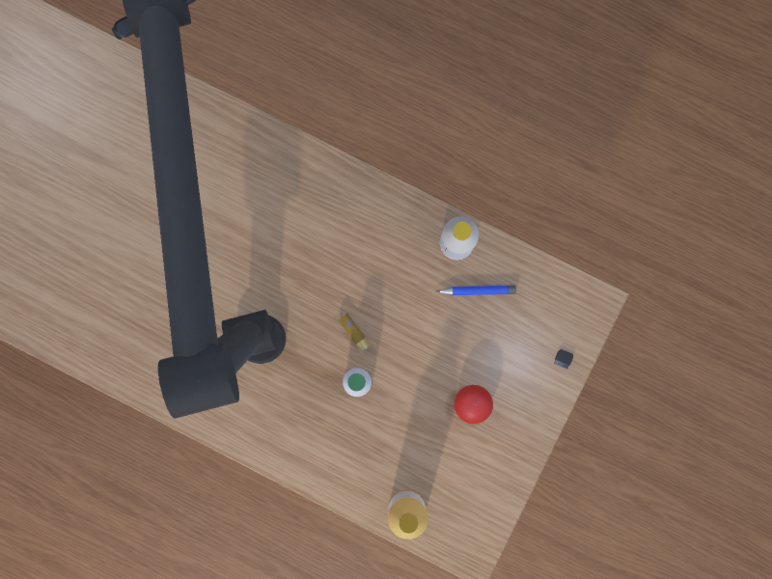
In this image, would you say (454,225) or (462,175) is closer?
(454,225)

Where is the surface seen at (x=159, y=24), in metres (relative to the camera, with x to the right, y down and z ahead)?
(-0.283, -0.331, 1.309)

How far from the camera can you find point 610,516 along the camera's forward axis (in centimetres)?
266.1

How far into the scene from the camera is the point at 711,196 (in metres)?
2.73

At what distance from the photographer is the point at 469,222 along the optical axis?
5.753 feet

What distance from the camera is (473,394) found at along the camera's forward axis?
1.79 metres

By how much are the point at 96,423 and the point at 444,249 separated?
1281mm

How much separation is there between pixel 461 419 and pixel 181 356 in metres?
0.77

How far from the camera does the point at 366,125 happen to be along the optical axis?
2.75 meters

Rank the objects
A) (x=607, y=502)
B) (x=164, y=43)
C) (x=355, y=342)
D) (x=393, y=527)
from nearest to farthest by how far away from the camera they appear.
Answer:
(x=164, y=43)
(x=393, y=527)
(x=355, y=342)
(x=607, y=502)

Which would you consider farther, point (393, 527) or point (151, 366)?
point (151, 366)

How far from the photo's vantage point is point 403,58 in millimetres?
2768

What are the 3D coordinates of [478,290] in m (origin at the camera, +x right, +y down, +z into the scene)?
(0.162, 0.003, 1.847)

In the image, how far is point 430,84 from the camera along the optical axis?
2.76 m

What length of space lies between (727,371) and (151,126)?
1883 millimetres

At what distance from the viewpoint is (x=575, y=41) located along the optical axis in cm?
276.9

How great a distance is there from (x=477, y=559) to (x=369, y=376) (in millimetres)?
374
